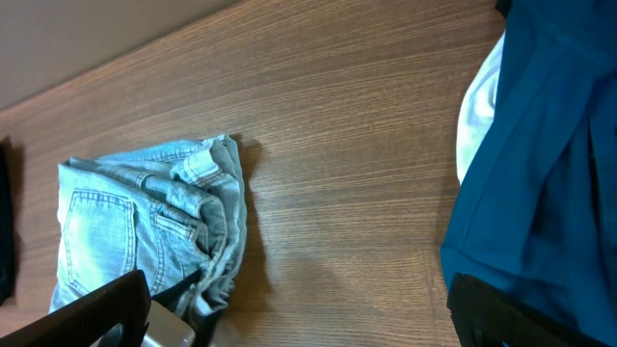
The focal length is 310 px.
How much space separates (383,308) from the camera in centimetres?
26.9

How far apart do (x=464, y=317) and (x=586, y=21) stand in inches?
8.32

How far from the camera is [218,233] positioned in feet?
1.007

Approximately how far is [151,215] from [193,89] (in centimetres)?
15.4

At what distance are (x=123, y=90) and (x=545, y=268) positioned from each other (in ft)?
1.586

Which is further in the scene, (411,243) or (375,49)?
(375,49)

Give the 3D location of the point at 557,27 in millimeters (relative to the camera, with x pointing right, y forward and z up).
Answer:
(161, 198, 93)

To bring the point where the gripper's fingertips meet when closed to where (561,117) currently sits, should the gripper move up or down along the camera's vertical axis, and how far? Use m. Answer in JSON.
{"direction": "up", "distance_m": 0.070}

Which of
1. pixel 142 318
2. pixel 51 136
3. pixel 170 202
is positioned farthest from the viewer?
pixel 51 136

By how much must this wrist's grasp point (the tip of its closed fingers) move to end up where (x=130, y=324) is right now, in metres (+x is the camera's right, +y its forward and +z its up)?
(-0.048, -0.010, -0.007)

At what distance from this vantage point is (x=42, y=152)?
18.55 inches

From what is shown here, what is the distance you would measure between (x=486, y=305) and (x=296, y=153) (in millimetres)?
245

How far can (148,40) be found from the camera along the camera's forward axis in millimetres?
399

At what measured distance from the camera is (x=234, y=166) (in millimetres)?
325

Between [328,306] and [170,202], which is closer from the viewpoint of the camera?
[328,306]

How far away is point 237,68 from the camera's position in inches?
13.52

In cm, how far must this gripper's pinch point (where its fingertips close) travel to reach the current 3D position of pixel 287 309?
23.0

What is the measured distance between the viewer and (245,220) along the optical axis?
32.5 centimetres

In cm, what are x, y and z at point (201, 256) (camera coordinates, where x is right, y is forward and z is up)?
(-9.7, 29.0, -7.8)

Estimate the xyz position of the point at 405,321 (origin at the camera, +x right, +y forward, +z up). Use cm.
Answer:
(8.4, 26.2, -12.5)

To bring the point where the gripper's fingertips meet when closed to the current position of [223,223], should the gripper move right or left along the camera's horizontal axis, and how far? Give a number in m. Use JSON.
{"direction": "left", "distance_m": 0.081}

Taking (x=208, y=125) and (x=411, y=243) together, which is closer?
(x=411, y=243)

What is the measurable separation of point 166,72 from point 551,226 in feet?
1.354

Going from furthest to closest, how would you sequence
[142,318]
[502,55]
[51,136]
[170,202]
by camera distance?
[51,136]
[170,202]
[502,55]
[142,318]

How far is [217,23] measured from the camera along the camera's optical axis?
35.9 centimetres

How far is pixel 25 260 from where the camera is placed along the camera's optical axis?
469 mm

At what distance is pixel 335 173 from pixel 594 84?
0.189m
